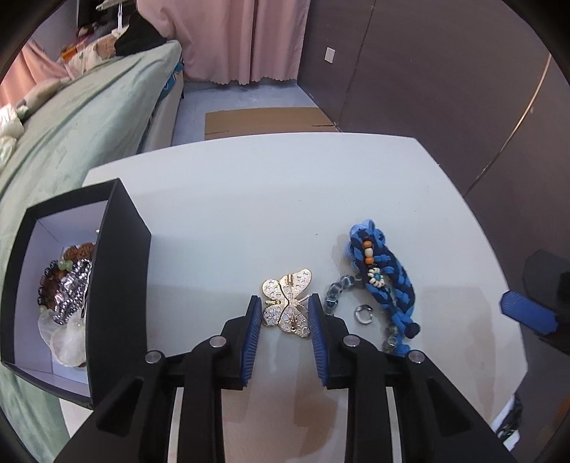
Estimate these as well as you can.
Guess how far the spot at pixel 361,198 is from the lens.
It's 18.3 centimetres away.
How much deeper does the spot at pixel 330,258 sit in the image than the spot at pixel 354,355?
About 8.2 centimetres.
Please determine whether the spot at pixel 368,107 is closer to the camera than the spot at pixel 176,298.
nope
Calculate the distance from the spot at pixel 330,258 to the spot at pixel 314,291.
Just about 2.7 centimetres.
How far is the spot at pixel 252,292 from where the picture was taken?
It's about 13.3 centimetres away.
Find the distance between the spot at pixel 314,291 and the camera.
Estimated at 13.7 centimetres.
